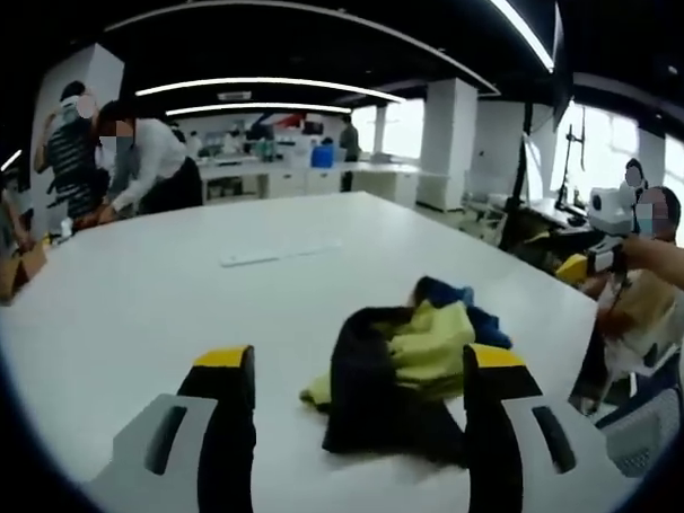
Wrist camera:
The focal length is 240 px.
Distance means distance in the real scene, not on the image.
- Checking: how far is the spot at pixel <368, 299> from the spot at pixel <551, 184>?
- roughly 4.445 meters
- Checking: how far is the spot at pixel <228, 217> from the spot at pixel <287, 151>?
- roughly 1.800 meters
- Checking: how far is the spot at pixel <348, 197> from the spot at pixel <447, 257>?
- roughly 0.643 meters
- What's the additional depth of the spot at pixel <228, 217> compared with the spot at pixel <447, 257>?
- roughly 0.207 meters
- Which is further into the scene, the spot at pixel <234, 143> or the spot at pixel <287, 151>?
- the spot at pixel <234, 143>
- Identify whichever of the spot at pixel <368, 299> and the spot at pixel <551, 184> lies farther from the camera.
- the spot at pixel <551, 184>
